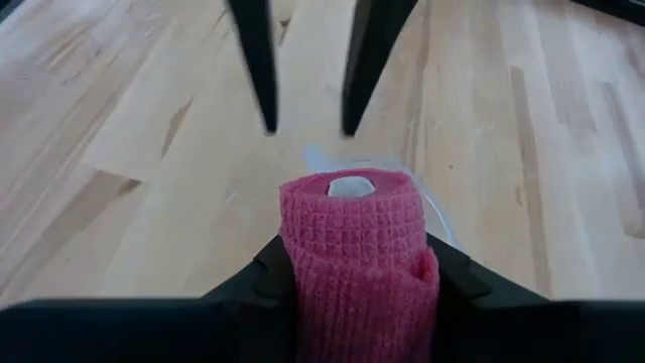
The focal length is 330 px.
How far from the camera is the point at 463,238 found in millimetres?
227

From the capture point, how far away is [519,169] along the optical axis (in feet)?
0.874

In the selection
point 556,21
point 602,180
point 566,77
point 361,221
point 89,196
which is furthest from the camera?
point 556,21

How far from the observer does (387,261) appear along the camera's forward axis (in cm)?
6.8

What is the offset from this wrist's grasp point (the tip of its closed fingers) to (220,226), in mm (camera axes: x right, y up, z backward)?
(-71, -9, -87)

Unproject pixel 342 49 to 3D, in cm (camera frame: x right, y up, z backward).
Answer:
(1.9, 11.4, -28.6)

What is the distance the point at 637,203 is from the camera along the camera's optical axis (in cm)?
27.7

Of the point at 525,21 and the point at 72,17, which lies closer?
the point at 72,17

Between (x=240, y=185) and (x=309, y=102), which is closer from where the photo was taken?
(x=240, y=185)

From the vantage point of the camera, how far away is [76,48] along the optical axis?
22.9 centimetres

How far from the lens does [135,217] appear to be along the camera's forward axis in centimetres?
18.8

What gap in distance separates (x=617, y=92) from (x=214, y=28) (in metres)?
0.412

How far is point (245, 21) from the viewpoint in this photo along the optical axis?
101 mm

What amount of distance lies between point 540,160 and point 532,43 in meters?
0.157

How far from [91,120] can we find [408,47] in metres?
0.265

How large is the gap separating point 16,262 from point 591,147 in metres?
0.431

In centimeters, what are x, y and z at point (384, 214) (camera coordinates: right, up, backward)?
(1.3, -0.7, -6.9)

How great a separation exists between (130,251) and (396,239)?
0.546ft

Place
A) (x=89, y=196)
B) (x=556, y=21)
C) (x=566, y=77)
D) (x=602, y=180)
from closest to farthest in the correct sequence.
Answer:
(x=89, y=196), (x=602, y=180), (x=566, y=77), (x=556, y=21)

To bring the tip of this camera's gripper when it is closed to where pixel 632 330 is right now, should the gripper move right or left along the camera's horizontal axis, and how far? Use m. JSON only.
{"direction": "right", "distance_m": 0.022}

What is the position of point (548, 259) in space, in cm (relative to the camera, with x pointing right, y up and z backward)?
(16.5, -5.8, -23.4)

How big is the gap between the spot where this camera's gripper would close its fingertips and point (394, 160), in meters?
0.146

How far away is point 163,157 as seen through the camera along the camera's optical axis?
208 mm

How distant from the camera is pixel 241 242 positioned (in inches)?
7.66

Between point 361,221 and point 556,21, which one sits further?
point 556,21

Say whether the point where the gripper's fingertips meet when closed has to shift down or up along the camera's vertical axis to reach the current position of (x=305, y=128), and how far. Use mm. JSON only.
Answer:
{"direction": "up", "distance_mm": 56}
